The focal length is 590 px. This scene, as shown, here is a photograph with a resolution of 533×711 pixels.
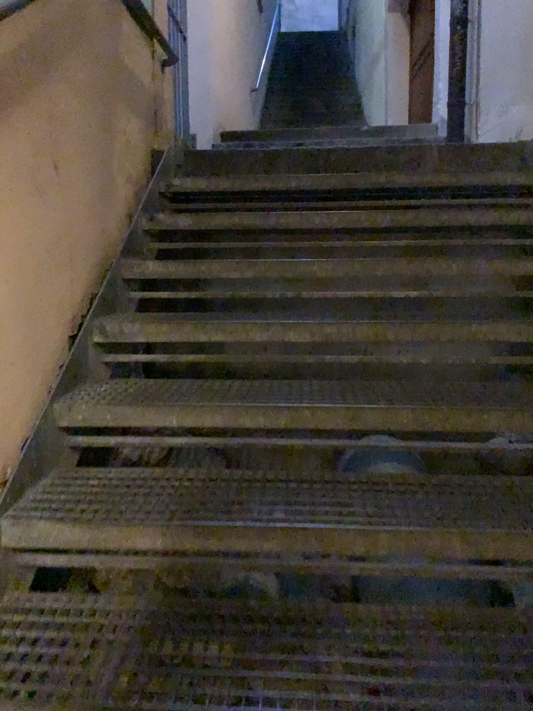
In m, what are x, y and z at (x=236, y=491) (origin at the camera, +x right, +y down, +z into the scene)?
(-0.07, 0.34, 1.38)

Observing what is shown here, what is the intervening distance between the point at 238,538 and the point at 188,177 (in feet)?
6.57

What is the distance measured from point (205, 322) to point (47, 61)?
0.85 m

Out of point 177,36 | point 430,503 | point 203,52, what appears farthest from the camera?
point 203,52

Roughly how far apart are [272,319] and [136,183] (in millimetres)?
1076

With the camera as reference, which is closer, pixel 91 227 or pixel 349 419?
pixel 349 419

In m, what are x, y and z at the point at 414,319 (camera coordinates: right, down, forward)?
(0.47, -0.09, 1.85)

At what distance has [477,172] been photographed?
252 cm

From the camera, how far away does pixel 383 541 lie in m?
1.14

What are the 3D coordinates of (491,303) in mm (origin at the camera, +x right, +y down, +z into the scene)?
(715, -142, 1861)

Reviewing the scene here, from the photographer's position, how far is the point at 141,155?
8.58ft

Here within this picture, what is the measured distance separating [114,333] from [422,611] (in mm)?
1101

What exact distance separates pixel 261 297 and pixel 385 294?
41cm

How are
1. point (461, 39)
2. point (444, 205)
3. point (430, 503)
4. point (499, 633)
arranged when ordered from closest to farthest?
point (499, 633)
point (430, 503)
point (444, 205)
point (461, 39)

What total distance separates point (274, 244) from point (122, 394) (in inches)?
34.6

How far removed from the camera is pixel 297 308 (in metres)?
1.92

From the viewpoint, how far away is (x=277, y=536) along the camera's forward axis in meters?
1.15

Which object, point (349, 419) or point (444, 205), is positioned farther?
point (444, 205)

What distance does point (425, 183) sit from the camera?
2490 mm

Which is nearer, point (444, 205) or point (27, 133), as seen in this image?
point (27, 133)

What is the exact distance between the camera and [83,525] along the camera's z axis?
122cm

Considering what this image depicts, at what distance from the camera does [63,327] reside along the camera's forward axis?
165 centimetres

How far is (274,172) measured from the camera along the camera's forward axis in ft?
9.24
